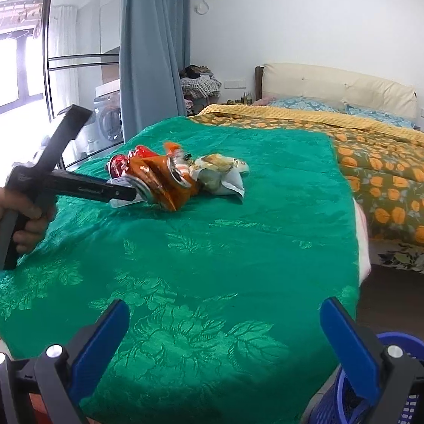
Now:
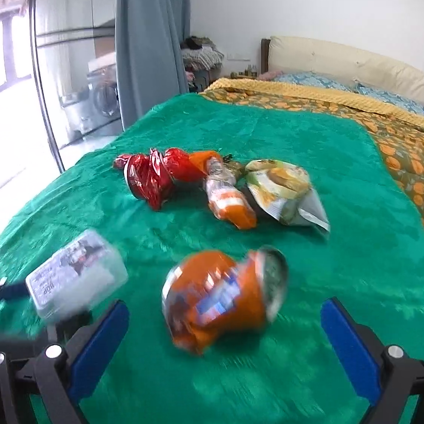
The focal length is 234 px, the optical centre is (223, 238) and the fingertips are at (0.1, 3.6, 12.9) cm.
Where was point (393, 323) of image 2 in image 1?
[282, 248]
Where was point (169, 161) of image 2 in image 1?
[137, 156]
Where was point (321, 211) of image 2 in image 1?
[240, 181]
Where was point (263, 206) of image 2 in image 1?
[191, 175]
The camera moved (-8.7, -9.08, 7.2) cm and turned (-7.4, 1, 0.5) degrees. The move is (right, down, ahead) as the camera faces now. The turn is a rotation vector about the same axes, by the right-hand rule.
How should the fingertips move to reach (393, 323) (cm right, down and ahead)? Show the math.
Match in image 1: (282, 248)
Lens distortion: too large to triangulate
Estimated depth ~ 14.9 cm
Right of the camera ~ 14.4 cm
Down from the camera ~ 7.2 cm
From the fingertips = (right, down, depth) - fingertips = (14.4, 7.2, 14.9) - (0.1, 3.6, 12.9) = (14.3, 3.6, 2.0) cm
Between the fingers? no
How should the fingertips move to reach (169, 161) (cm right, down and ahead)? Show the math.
Match in image 1: (137, 156)
Lens distortion: too large to triangulate
Estimated depth ~ 25.7 cm
Right of the camera ~ -6.3 cm
Down from the camera ~ -9.1 cm
From the fingertips = (right, down, depth) - fingertips = (-6.3, -9.1, 25.7) - (0.1, 3.6, 12.9) = (-6.4, -12.7, 12.8) cm
Between the fingers? no
